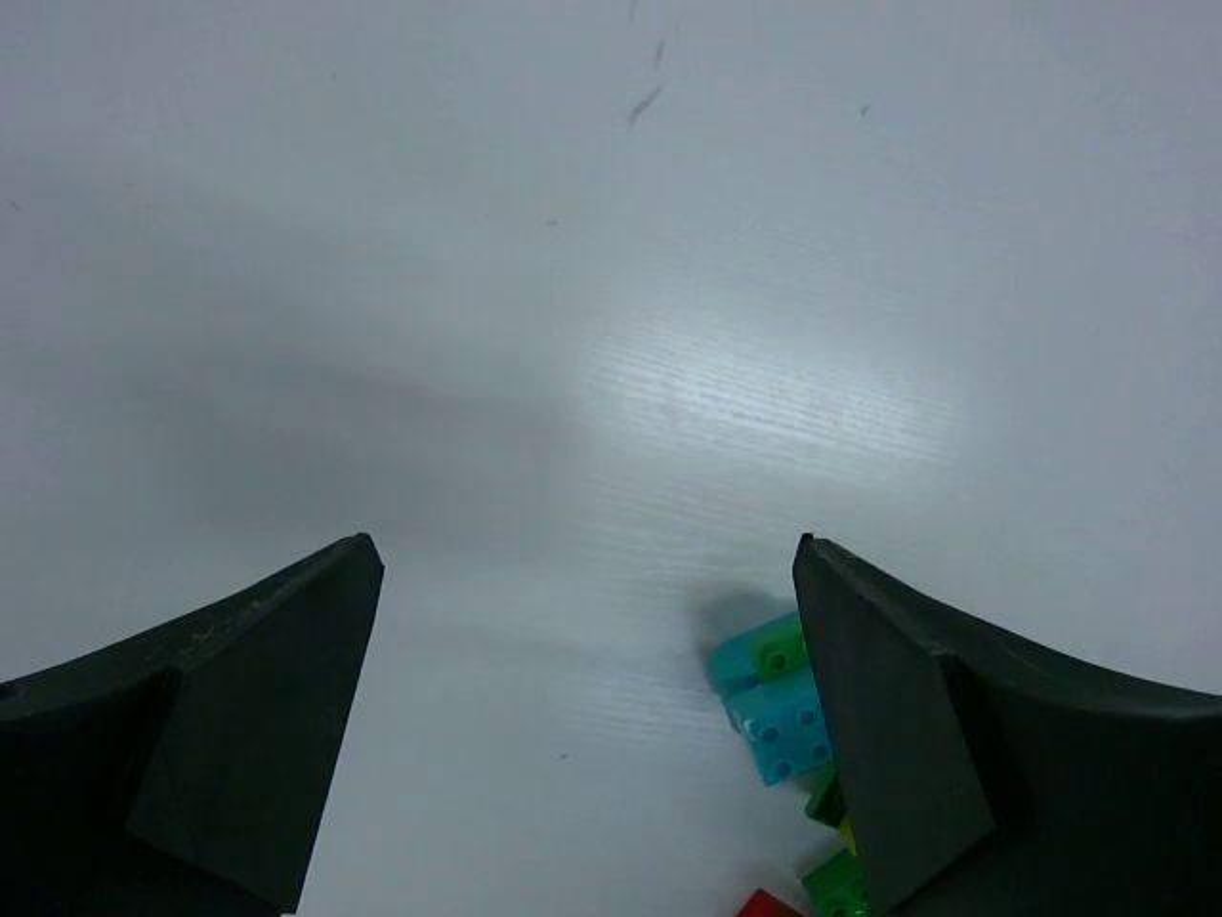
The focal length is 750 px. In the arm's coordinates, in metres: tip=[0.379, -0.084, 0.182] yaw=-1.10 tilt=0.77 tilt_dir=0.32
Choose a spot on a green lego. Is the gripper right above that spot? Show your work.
Green lego: at (833, 883)
Spot straight below the gripper: (538, 456)
Error right in the image: about 0.139 m
Error up in the image: about -0.212 m
Image right, in the arm's axes = (cos(yaw), sin(yaw)) = (cos(-1.10), sin(-1.10)) = (0.454, -0.891)
Image up, in the arm's axes = (-sin(yaw), cos(yaw)) = (0.891, 0.454)
Move = error right * image right + error up * image up = 0.139 * (0.454, -0.891) + (-0.212) * (0.891, 0.454) = (-0.126, -0.220) m
Goal = tip + move = (0.379, -0.084) + (-0.126, -0.220) = (0.253, -0.304) m
Distance to move = sqrt((-0.126)^2 + (-0.220)^2) = 0.254 m
Lined up (within 0.02 m)? 0.254 >= 0.02, so no
